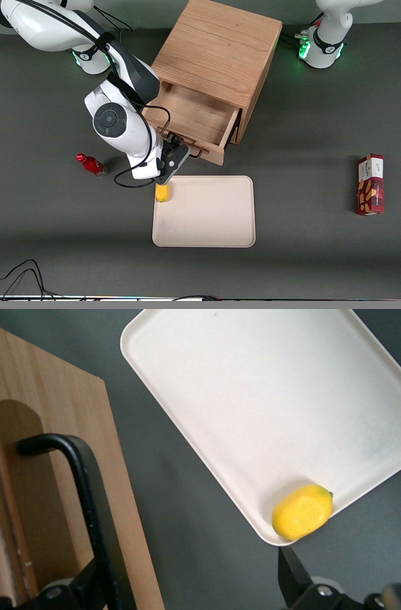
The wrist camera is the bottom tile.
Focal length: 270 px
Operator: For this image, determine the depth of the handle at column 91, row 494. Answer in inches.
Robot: 4.7 in.
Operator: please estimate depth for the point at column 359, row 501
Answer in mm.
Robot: 345 mm.
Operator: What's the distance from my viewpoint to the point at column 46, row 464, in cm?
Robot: 15.0 cm.
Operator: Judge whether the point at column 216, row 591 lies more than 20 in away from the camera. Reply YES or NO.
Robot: NO.
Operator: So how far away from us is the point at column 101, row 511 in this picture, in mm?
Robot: 121 mm.
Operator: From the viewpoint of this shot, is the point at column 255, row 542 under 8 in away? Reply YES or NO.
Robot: NO.
